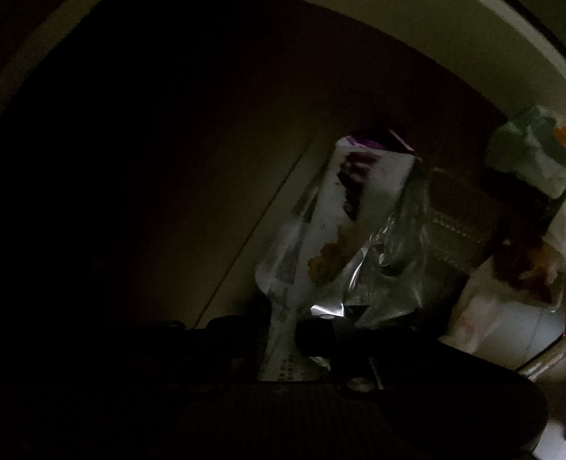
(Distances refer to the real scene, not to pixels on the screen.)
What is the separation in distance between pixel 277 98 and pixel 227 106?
0.123ft

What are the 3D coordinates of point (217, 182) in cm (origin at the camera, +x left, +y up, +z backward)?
(4.7, 3.4, -18.8)

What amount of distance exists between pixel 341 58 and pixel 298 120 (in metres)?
0.069

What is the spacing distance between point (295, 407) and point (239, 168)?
161 mm

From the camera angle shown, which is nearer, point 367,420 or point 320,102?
point 367,420

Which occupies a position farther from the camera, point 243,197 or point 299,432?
point 243,197

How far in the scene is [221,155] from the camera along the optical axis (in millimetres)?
188

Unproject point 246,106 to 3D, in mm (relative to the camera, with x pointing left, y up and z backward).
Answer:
(28, 92, -188)

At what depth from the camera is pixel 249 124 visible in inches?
7.36

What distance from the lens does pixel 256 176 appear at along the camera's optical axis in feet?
0.609

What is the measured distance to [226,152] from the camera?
18.7 centimetres

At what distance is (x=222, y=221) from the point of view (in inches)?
7.40

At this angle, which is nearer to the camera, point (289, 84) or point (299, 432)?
point (299, 432)

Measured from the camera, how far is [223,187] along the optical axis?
0.615 feet

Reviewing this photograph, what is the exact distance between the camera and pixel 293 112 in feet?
0.608

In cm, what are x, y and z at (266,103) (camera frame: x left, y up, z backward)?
(1.2, 9.3, -18.7)

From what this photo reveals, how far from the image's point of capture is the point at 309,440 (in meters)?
0.042

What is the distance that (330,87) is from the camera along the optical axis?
18.3 cm

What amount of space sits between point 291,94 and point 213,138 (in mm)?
66

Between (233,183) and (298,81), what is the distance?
0.304 feet

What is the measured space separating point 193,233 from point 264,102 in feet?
0.362
